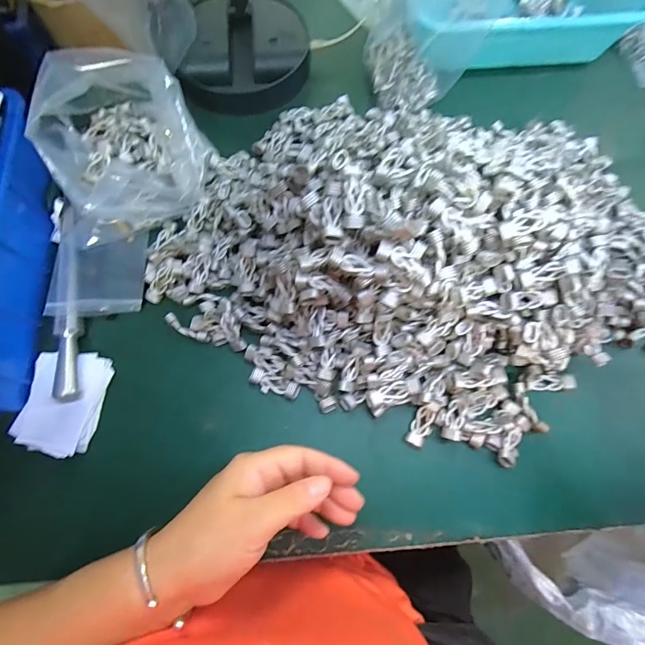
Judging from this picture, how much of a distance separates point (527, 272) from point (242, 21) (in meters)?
0.452

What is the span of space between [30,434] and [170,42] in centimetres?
40.3

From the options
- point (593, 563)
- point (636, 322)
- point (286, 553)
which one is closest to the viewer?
point (286, 553)

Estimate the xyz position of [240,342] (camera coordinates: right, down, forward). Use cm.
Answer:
(-7.6, 1.9, 34.8)

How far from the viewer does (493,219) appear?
28.5 centimetres

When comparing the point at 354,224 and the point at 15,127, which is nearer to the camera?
the point at 354,224

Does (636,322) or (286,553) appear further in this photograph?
(636,322)

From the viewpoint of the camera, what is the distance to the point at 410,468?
32.8 centimetres

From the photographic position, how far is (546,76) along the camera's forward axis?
0.476 metres

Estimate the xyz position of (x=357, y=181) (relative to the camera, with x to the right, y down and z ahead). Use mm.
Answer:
(25, -102, 274)

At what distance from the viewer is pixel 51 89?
311mm

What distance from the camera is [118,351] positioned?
36.0 cm

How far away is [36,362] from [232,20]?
0.446 metres

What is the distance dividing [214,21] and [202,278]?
323mm

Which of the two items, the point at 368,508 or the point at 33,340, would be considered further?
the point at 33,340

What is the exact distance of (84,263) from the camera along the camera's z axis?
37.2 cm

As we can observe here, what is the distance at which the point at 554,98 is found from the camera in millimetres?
468

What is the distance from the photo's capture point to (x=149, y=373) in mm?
357

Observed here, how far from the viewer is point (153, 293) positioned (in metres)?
0.361

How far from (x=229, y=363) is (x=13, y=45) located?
0.378m

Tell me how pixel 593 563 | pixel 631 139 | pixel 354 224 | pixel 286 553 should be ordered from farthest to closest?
pixel 593 563 → pixel 631 139 → pixel 286 553 → pixel 354 224

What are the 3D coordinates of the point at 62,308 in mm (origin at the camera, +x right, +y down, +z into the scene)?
(-237, -12, 340)

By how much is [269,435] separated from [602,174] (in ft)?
1.417
